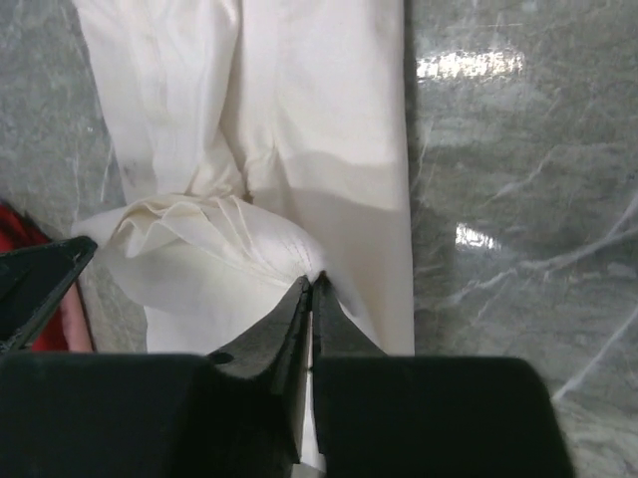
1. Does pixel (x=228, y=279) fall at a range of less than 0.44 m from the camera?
yep
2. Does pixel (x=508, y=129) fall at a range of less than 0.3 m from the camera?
yep
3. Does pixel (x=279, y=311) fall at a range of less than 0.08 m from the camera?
nope
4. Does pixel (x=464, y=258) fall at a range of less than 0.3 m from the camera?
yep
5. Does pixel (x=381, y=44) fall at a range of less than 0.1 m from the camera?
nope
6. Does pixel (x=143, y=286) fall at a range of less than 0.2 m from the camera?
nope
